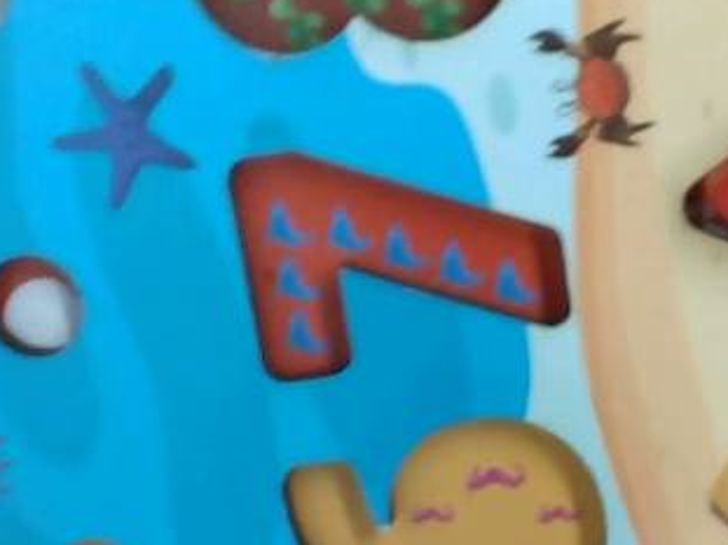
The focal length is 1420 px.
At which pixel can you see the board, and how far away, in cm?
[69, 340], 17.1 cm

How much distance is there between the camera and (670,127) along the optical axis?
0.15m

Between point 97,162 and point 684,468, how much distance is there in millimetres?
75

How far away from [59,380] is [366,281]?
0.04 metres

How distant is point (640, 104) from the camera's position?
15.6 cm

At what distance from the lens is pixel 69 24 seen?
164 millimetres

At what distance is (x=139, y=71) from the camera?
0.536ft

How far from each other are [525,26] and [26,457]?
3.02 inches

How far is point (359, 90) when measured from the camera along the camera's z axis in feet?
0.52

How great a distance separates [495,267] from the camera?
163 mm

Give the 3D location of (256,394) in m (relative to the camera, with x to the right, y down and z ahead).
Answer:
(-0.012, 0.014, 0.167)

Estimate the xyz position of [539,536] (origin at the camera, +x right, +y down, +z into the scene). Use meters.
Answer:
(0.021, 0.032, 0.169)

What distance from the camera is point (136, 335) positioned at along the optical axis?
0.17 metres

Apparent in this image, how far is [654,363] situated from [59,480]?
0.07 meters

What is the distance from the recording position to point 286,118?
16.2 centimetres
